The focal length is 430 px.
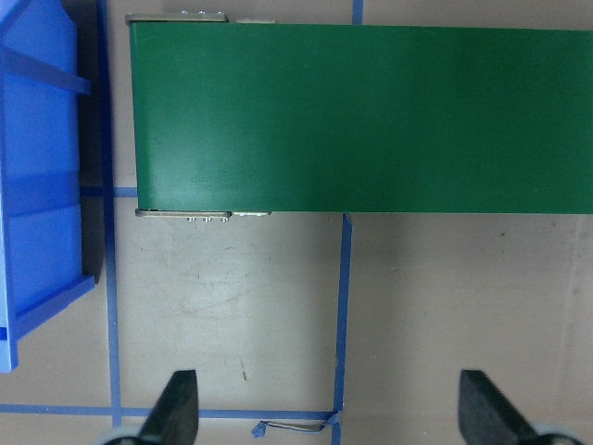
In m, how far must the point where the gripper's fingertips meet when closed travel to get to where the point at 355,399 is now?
0.338

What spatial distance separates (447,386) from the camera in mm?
467

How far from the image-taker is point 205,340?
45.3cm

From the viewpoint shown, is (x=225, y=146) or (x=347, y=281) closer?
(x=225, y=146)

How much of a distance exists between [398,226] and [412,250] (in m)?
0.029

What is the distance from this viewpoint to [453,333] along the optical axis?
45.7cm

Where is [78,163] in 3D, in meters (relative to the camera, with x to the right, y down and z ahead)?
(-0.212, -0.058, 0.413)

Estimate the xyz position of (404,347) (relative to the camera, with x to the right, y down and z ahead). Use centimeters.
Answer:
(11.2, 13.1, 45.8)

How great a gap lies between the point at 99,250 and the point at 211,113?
0.195m

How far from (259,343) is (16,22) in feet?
1.138

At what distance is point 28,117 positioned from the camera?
1.072 ft

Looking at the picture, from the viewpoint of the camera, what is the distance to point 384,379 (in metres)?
0.464

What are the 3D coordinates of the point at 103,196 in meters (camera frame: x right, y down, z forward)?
(-0.194, -0.028, 0.427)

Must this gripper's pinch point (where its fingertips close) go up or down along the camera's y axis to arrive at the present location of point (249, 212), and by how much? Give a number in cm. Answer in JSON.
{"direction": "up", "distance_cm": 6.7}

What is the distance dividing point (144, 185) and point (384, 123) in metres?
0.206

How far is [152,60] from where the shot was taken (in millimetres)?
343

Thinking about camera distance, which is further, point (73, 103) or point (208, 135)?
point (73, 103)

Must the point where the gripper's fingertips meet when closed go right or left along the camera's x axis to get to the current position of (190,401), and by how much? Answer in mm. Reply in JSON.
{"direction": "left", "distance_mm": 47}

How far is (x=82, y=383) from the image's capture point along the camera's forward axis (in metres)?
0.458

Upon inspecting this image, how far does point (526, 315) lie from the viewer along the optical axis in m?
0.455

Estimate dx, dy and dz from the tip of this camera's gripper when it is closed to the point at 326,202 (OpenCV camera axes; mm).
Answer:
(11, -76, 202)

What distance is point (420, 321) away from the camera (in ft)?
1.490

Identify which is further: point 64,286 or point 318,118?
point 64,286

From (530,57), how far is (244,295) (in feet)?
1.105

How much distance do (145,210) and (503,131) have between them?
30.5 centimetres
